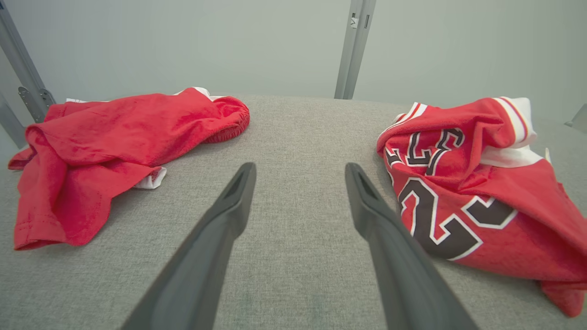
[request] Okay, how far behind the garment seen at [481, 192] does the spot at pixel [172, 36] sit, in cm? Number only.
[reply] 47.8
[request] Which sits in front relative to the camera, the spot at pixel [179, 145] or the spot at pixel [329, 265]?
[reply] spot at pixel [329, 265]
[request] How far into the scene is the spot at pixel [528, 26], counting from the camera, in cm? Number only.
[reply] 65.4
[request] Please tell me whether the spot at pixel [314, 140] or the spot at pixel [59, 307] is farther from the camera.
[reply] spot at pixel [314, 140]
[request] Distance from the spot at pixel [172, 36] to the garment seen at [481, 192], in cm? Number only.
[reply] 79.0
[request] Estimate the camera's range to the spot at pixel [331, 234]. In cm, please. Number only.
[reply] 19.5
